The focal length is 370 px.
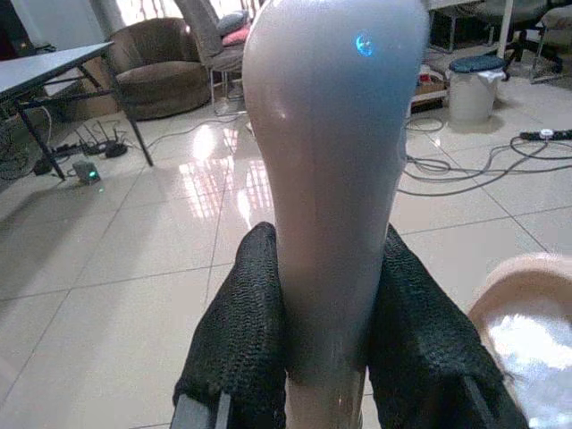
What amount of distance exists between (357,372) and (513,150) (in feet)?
5.55

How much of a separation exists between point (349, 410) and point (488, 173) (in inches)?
59.12

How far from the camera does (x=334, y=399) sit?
0.266 ft

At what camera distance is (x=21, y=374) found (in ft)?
3.23

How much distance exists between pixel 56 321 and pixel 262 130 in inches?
51.96

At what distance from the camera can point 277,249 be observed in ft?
0.22

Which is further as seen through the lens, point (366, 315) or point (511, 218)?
point (511, 218)

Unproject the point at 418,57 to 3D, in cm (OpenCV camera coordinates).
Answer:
(2.3, -2.8, 6.4)

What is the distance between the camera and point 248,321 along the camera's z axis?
6.1cm

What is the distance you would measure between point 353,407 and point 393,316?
0.04 meters

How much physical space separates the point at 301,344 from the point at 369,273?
2.1cm

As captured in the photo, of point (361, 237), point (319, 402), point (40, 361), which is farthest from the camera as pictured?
point (40, 361)

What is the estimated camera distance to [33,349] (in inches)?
41.20

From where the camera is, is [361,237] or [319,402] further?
[319,402]

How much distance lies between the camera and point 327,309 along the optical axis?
0.07 meters

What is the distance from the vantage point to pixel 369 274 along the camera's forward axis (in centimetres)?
6.4

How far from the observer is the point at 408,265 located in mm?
73

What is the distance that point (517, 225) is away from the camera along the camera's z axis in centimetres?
113.3

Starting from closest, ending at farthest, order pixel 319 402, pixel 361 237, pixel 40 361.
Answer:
pixel 361 237 < pixel 319 402 < pixel 40 361

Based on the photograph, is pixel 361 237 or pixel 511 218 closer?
pixel 361 237

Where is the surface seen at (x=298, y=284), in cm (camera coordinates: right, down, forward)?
(0.2, 1.2, 6.4)

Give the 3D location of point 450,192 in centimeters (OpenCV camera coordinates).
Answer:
(59.1, -8.5, 132.1)
